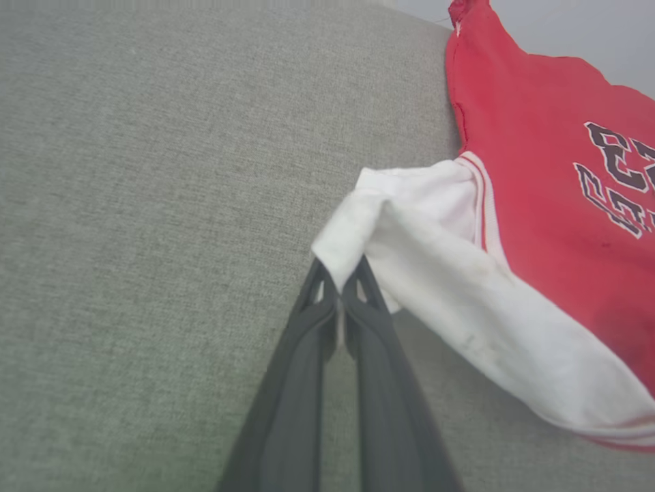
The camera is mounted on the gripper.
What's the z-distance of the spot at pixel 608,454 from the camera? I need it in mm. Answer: 139 mm
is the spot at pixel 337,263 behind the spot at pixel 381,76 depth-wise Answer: Nope
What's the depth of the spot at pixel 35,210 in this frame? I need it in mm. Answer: 139 mm
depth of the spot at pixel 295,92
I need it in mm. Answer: 205 mm
